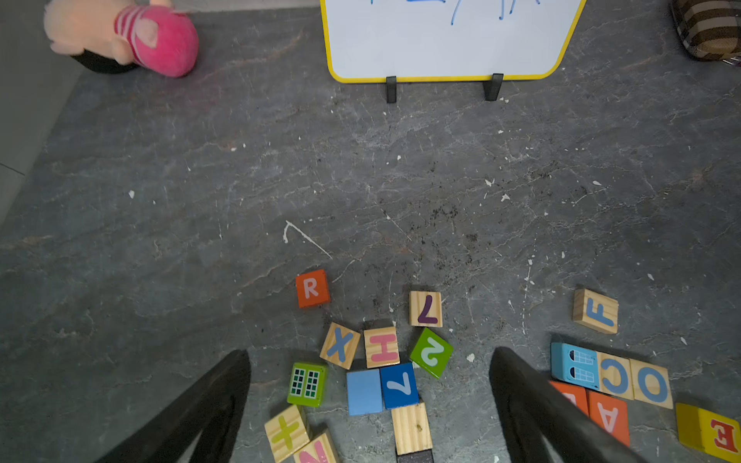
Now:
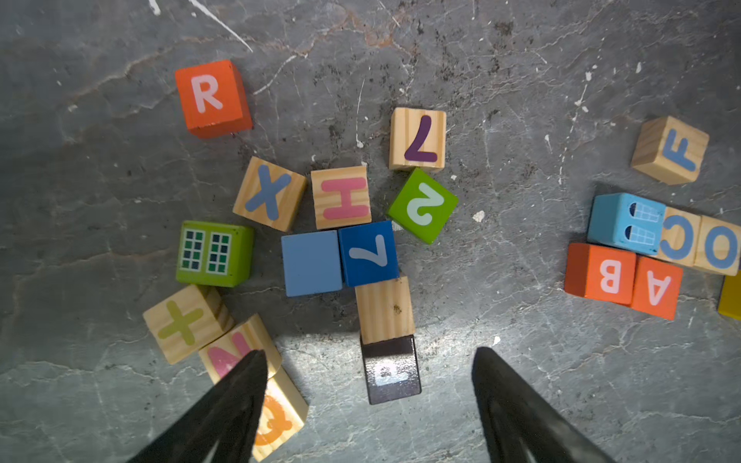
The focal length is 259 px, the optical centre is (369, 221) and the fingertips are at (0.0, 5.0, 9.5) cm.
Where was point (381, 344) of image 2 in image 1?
[409, 456]
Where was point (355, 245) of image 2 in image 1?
[390, 379]
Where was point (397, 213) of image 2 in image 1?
[415, 357]
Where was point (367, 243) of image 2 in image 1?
[397, 378]
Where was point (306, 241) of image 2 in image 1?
[361, 376]
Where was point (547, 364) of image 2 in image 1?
out of view
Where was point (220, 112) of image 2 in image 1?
[316, 297]
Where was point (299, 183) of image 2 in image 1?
[357, 338]
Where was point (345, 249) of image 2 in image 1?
[384, 382]
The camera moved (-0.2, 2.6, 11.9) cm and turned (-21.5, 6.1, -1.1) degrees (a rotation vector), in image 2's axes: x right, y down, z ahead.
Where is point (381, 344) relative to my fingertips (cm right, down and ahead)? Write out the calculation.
In image 1: (409, 456)
Lens distortion: small, but non-square pixels can throw off triangulation
Depth ~ 13.8 cm
Right of the camera ~ 0.6 cm
Down from the camera ~ 6.2 cm
From the fingertips = (right, down, depth) - fingertips = (0.6, 6.2, 13.8) - (0.0, 5.0, 9.5) = (0.6, 1.2, 4.3) cm
Would the fingertips close on that exact spot? no
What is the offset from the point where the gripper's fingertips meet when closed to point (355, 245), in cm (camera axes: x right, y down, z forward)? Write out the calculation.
In image 1: (390, 379)
Lens distortion: small, but non-square pixels can throw off triangulation
Depth ~ 13.7 cm
Right of the camera = (x - centre x) * depth / focal length = (355 - 369) * 13.7 / 259 = -0.7 cm
Down from the camera = (y - centre y) * depth / focal length = (245 - 221) * 13.7 / 259 = 1.3 cm
From the fingertips = (right, down, depth) - fingertips = (-0.7, 1.3, 13.7) - (0.0, 5.0, 9.5) = (-0.7, -3.7, 4.2) cm
Would the fingertips close on that exact spot? no
